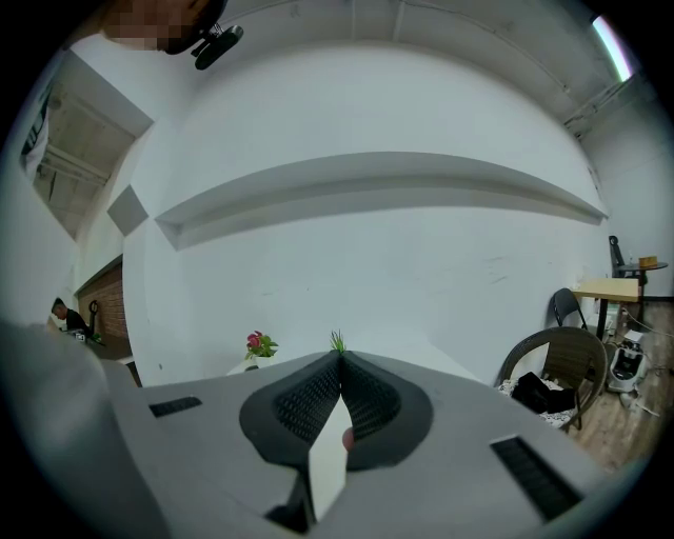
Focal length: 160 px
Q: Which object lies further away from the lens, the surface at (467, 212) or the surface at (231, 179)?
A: the surface at (467, 212)
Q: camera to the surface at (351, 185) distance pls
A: 0.628 m
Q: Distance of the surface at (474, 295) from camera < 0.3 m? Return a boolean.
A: false
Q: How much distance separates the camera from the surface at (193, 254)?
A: 0.654 m
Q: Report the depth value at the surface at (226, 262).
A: 0.639 m
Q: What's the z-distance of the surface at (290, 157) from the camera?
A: 0.484 m
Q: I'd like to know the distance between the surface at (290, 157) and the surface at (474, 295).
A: 0.940 m
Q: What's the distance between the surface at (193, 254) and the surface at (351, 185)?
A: 0.856 m
